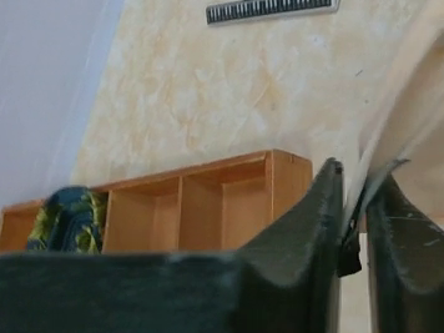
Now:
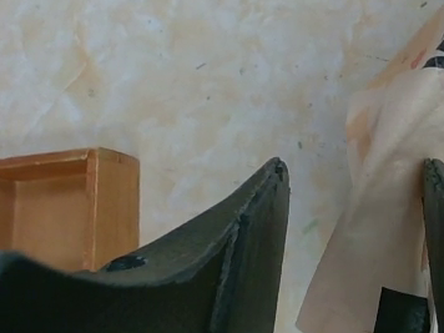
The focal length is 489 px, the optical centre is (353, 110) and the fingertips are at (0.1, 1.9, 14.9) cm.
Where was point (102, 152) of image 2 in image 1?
[277, 153]
